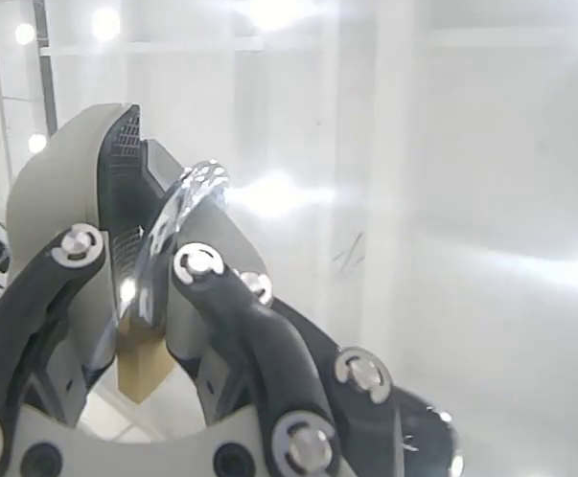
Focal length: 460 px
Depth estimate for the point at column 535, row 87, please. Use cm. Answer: 333.6 centimeters
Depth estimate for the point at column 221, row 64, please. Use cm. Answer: 436.1 centimeters
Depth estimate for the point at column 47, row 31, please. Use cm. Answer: 509.1 centimeters
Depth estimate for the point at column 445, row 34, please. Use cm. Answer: 345.2 centimeters
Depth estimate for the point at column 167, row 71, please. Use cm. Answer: 461.4 centimeters
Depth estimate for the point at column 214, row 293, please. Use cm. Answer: 9.0 centimeters
